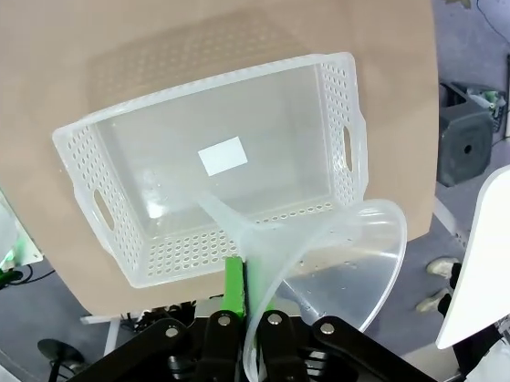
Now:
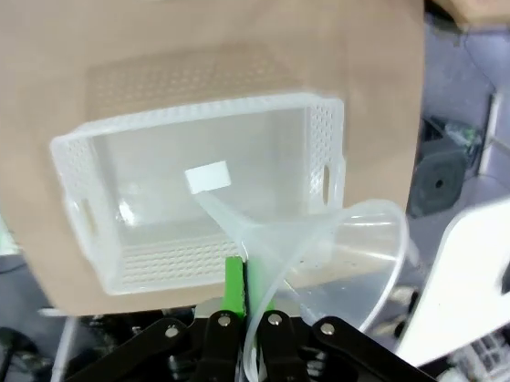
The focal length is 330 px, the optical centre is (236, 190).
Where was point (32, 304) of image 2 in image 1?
[73, 312]
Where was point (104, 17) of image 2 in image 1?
[95, 5]
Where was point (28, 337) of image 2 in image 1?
[74, 347]
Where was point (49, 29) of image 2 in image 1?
[43, 26]
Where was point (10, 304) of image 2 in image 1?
[48, 314]
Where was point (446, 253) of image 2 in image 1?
[483, 217]
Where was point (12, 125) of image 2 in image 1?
[18, 126]
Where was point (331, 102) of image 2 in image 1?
[341, 58]
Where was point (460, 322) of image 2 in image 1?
[502, 290]
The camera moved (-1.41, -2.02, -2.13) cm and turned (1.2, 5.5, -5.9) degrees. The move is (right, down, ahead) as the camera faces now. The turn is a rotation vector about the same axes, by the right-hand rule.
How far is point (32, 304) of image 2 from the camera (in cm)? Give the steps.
In image 1: (73, 312)
Lens distortion: too large to triangulate
Depth ~ 163.6 cm
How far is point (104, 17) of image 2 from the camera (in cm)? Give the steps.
In image 1: (95, 5)
Lens distortion: too large to triangulate
Depth ~ 29.7 cm
